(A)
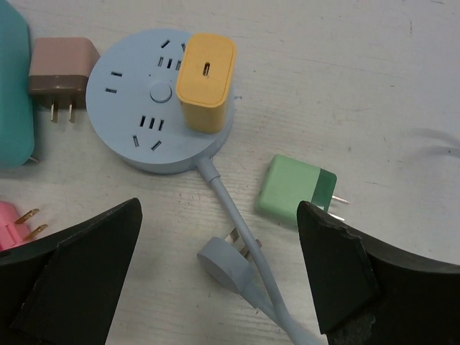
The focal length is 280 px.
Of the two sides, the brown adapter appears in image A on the left.
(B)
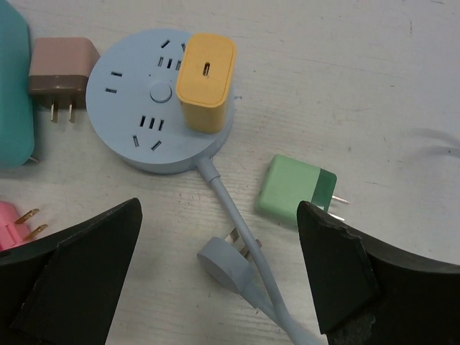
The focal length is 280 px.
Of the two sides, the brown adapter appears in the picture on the left.
